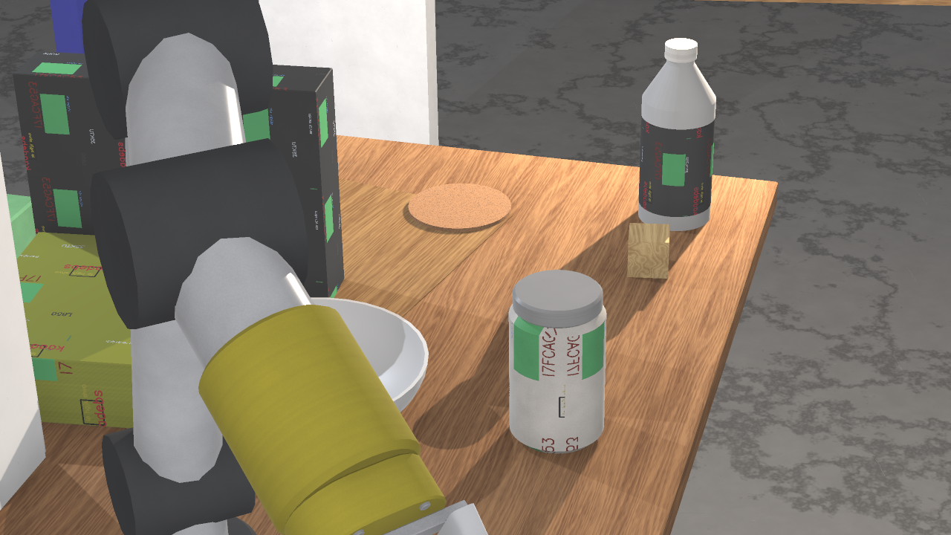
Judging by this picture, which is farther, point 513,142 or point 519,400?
point 513,142

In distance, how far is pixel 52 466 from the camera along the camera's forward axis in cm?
136.9

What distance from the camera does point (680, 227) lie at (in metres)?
1.704

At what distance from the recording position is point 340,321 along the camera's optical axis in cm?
80.5

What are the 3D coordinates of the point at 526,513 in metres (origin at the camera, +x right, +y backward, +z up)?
(0.037, -1.307, -0.180)

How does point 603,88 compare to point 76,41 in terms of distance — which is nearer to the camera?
point 76,41

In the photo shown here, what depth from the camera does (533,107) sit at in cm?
393.7

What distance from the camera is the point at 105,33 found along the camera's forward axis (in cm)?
91.7

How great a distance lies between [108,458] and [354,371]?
44.9 centimetres

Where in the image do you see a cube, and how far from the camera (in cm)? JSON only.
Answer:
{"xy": [648, 250], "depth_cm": 161.1}

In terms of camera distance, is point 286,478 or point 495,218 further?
point 495,218

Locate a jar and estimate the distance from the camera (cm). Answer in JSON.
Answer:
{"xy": [557, 361], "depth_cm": 132.9}

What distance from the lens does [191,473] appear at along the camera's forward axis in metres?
1.150

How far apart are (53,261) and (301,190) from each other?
0.732 feet

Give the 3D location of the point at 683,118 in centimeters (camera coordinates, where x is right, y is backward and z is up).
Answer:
(19.3, -165.1, 13.8)

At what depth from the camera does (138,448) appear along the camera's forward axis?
114.8 cm

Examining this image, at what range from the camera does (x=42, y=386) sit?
1405 millimetres

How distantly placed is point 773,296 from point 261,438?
2.474m

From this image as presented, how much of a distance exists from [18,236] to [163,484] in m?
1.933
